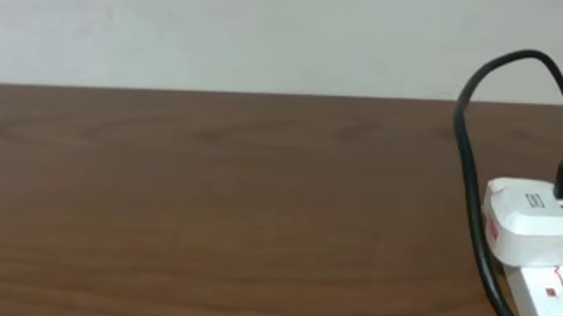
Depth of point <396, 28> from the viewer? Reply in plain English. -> About 57.9 centimeters.
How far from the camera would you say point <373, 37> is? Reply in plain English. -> Looks like 58.6 centimeters.
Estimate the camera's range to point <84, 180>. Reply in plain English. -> Around 47.8 centimeters.
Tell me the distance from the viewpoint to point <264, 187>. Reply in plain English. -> It's about 45.6 centimeters away.
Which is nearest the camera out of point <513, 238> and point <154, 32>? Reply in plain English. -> Point <513, 238> is the nearer one.
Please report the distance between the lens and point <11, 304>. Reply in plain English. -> Point <11, 304> sits about 35.7 centimeters away.
